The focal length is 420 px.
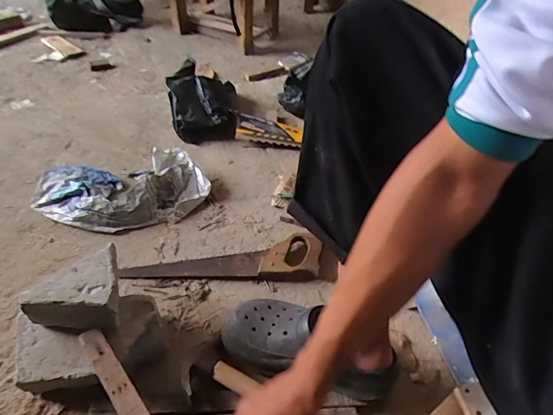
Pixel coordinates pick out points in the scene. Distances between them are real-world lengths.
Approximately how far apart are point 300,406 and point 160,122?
870mm

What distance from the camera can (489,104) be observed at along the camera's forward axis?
0.29 meters

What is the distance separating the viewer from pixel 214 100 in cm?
106.1

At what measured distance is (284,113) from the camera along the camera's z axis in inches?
46.15

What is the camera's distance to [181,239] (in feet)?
2.74

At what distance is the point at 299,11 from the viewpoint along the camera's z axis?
1.93m

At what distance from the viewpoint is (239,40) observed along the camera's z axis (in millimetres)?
1400

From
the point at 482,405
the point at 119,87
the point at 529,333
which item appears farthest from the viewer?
the point at 119,87

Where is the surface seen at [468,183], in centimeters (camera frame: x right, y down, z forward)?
(15.0, -1.9, 32.6)

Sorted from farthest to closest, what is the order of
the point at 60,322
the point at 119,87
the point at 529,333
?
the point at 119,87 > the point at 60,322 > the point at 529,333

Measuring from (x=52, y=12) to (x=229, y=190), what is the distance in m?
0.94

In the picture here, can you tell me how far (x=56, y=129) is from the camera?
1.05 m

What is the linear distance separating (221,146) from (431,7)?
2.318 feet

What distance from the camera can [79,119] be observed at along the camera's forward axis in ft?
3.60

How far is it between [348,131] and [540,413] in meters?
0.30

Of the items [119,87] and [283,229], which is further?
[119,87]

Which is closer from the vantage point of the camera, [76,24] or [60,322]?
[60,322]

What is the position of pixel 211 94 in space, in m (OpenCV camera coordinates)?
(-0.167, -0.291, 1.072)

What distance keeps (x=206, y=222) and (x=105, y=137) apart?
0.38 m

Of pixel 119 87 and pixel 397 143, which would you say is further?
pixel 119 87

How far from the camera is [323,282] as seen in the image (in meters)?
0.78

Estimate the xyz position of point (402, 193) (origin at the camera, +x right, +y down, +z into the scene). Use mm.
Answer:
(106, -12, 351)

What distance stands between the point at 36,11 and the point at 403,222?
5.321 feet
